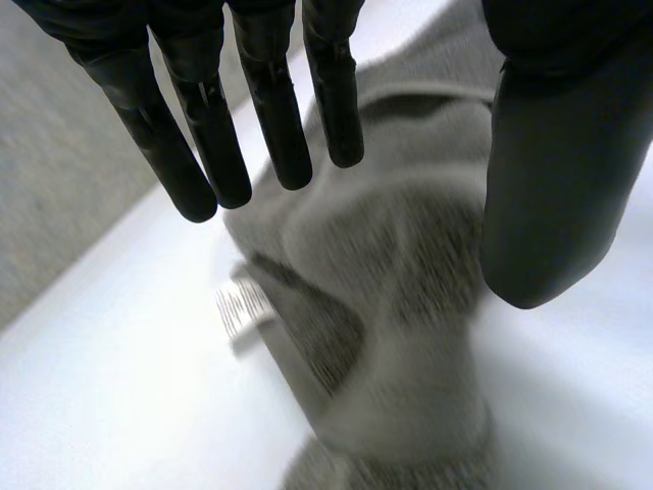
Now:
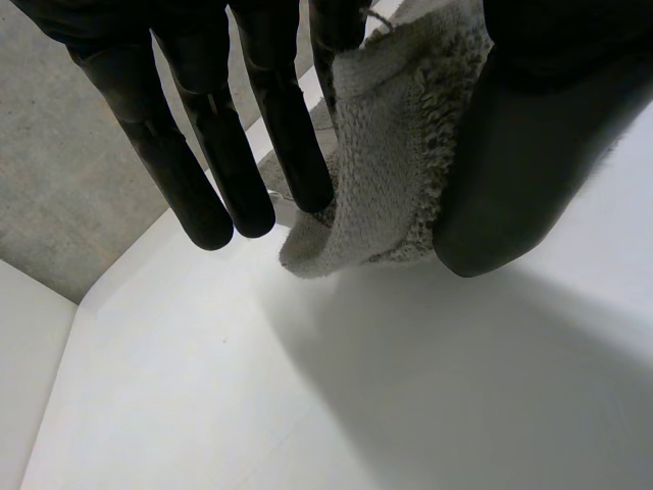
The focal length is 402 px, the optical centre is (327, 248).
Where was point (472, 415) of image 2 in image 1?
out of view
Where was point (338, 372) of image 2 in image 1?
out of view
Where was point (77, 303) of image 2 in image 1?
out of view
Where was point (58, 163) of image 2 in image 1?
out of view
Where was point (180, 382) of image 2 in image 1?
out of view
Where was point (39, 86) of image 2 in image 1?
out of view
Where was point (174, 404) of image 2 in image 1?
out of view
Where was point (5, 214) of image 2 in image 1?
out of view
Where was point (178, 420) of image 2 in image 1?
out of view
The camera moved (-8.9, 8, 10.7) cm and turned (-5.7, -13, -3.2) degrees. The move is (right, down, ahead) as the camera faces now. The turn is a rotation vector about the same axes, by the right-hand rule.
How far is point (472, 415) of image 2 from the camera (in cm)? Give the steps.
Match in image 1: out of view, so can't triangulate
Estimated depth ≈ 12.7 cm
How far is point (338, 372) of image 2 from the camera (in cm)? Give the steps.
Match in image 1: out of view, so can't triangulate
Estimated depth ≈ 17.2 cm
